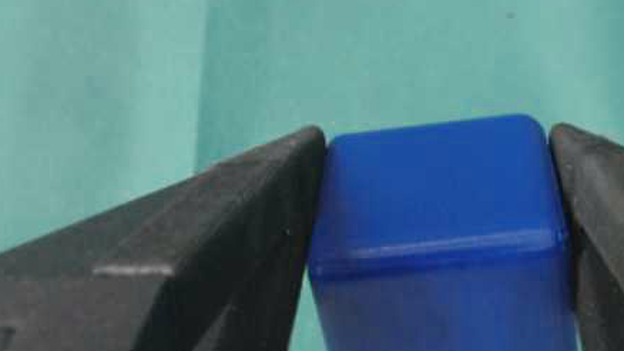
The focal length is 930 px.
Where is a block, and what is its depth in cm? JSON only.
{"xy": [440, 247], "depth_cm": 13.2}
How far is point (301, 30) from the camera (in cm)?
34.5
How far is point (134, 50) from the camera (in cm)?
34.1
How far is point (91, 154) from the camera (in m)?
0.329
